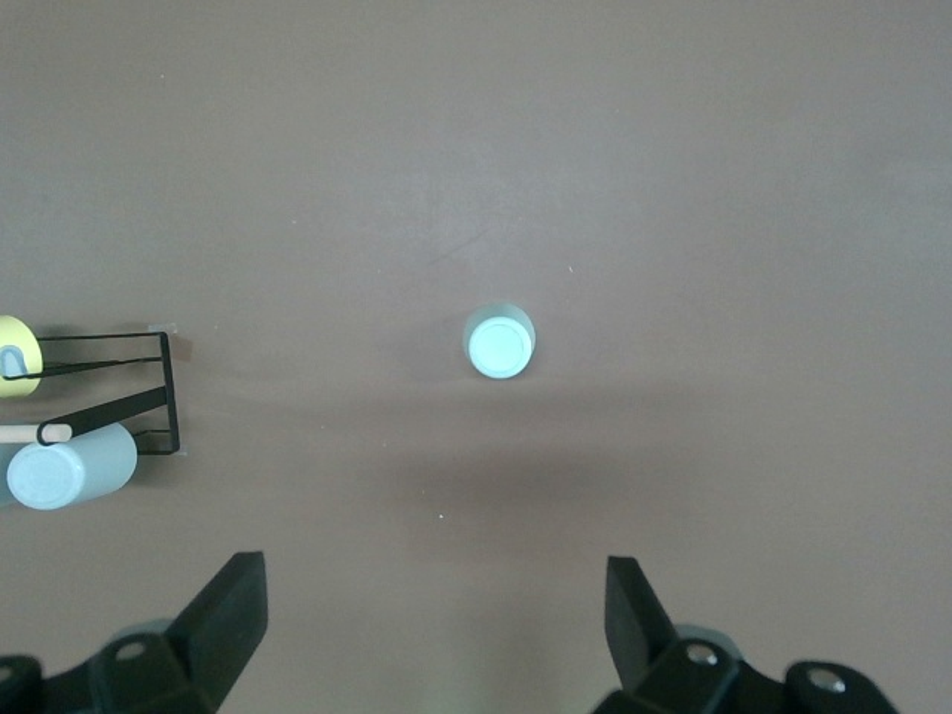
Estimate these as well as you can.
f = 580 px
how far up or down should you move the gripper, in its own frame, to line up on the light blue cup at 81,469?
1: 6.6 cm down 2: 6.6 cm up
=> 1
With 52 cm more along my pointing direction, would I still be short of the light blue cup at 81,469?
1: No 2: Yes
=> 1
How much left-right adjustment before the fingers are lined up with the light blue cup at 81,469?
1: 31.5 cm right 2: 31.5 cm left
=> 2
